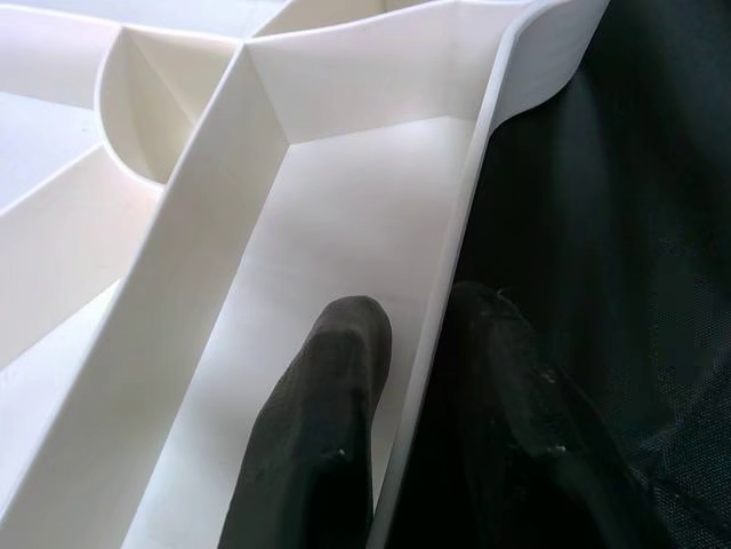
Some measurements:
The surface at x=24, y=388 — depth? 129 mm
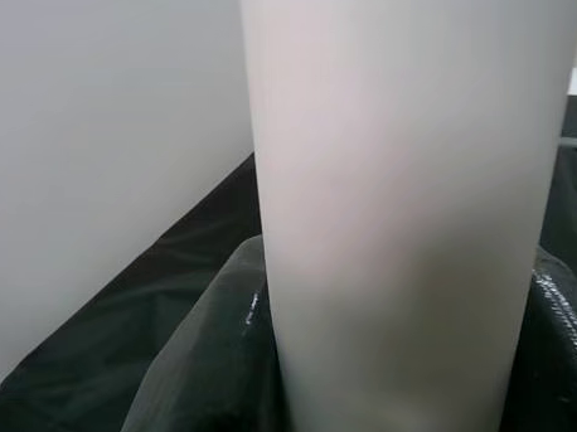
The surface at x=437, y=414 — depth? 60 mm
